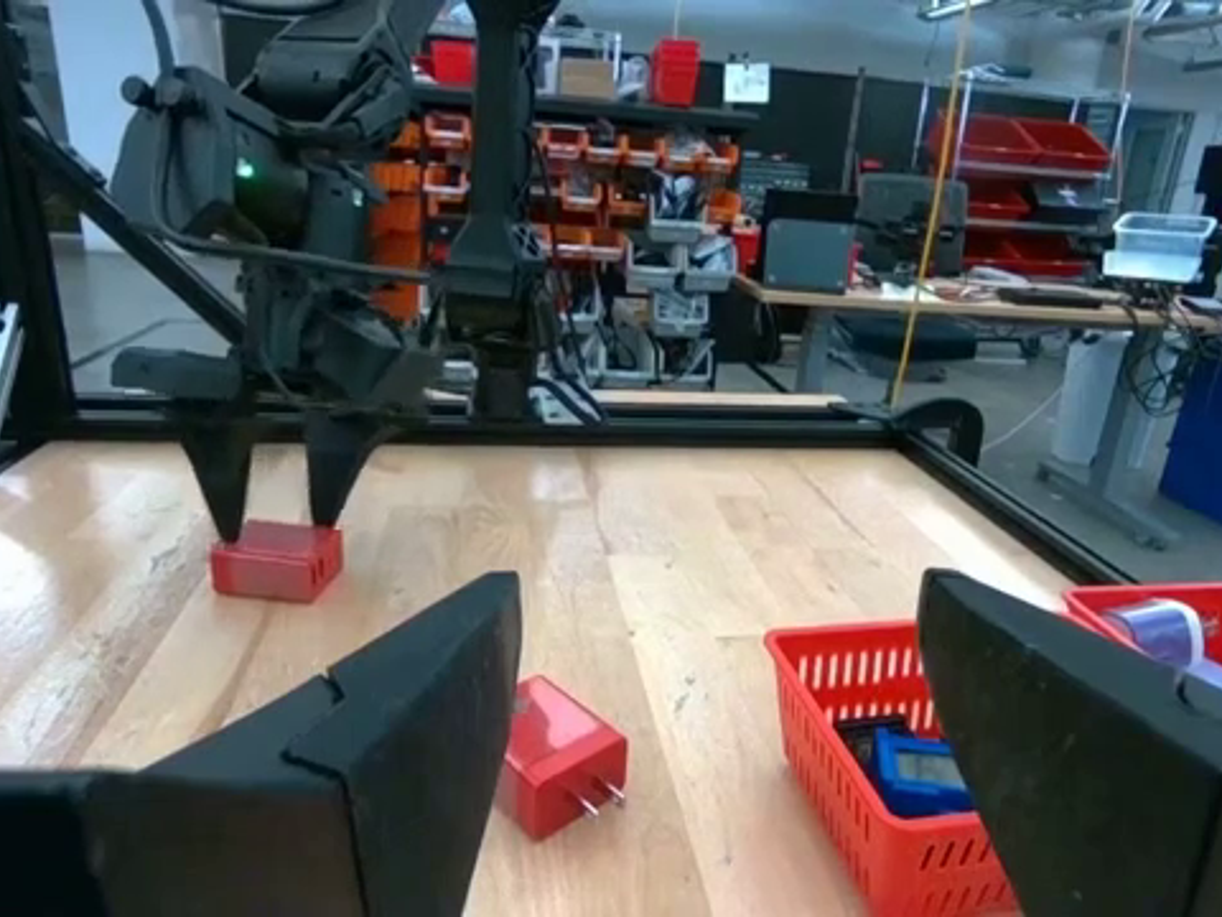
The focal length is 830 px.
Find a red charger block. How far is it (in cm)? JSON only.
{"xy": [563, 775], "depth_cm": 30.6}
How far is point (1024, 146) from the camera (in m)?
3.952
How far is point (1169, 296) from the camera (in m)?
2.507
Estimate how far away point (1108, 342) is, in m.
2.843
